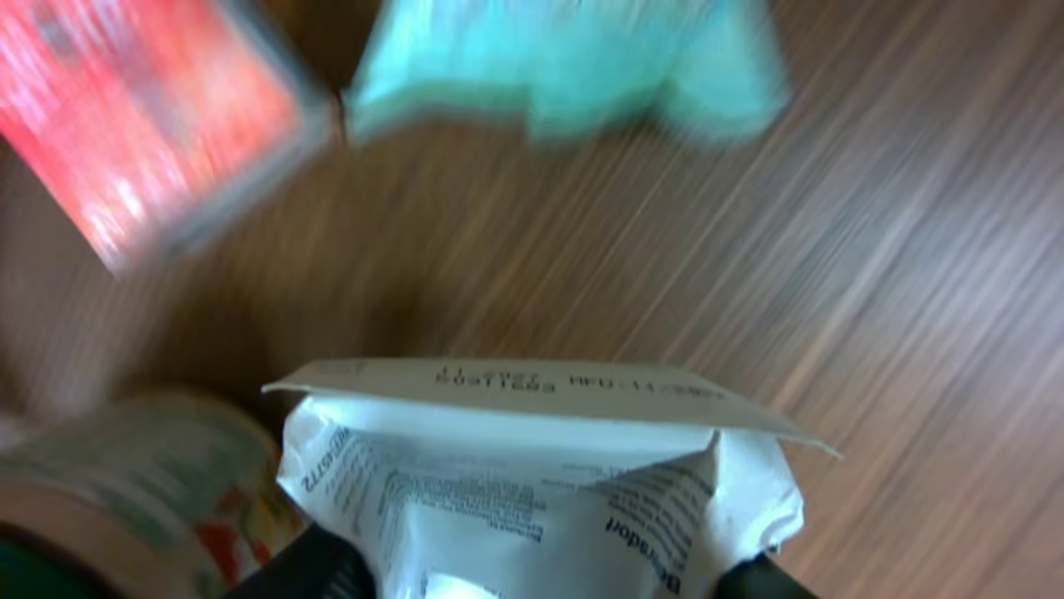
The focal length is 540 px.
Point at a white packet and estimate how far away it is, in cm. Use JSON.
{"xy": [516, 480], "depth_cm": 7.3}
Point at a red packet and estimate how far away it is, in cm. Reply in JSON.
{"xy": [163, 115], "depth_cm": 10.2}
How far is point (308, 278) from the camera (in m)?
0.13
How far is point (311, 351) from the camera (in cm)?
13.5
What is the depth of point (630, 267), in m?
0.13
